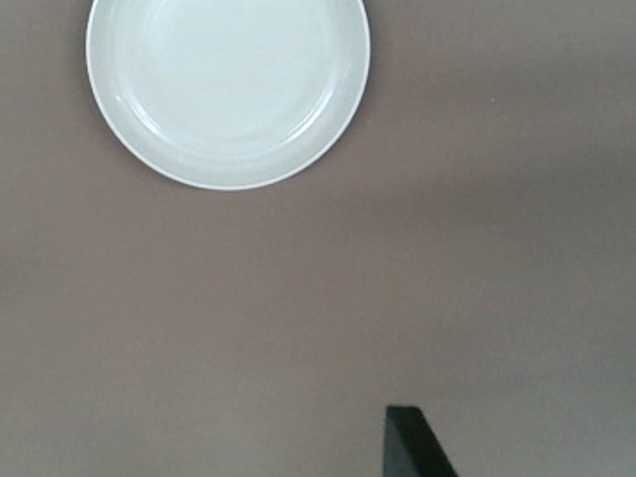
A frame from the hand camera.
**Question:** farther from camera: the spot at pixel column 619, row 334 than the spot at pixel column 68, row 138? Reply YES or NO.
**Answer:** YES

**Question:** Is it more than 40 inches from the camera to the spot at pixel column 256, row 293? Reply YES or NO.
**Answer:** NO

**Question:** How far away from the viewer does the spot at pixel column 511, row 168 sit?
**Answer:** approx. 21.7 inches

